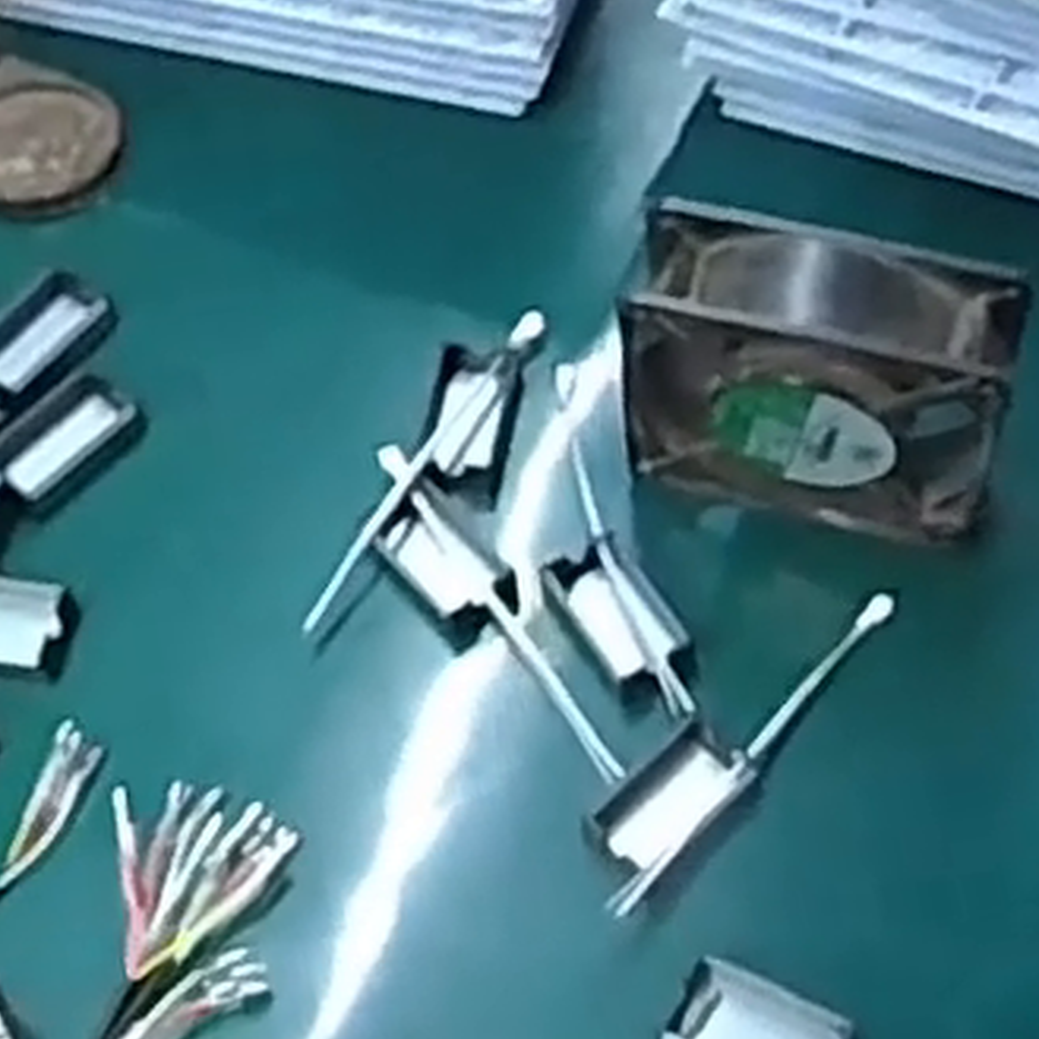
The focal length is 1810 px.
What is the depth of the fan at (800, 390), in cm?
58.7
